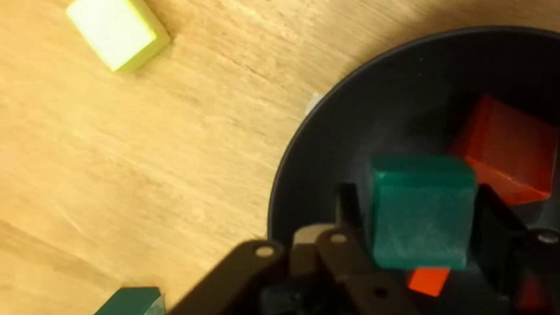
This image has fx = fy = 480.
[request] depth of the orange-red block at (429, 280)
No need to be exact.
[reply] Approximately 23 centimetres
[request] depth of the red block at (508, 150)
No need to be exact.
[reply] Approximately 20 centimetres
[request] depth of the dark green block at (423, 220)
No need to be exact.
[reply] Approximately 16 centimetres
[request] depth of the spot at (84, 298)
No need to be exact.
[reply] Approximately 32 centimetres
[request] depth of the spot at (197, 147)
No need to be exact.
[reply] Approximately 27 centimetres
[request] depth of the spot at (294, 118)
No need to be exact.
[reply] Approximately 26 centimetres
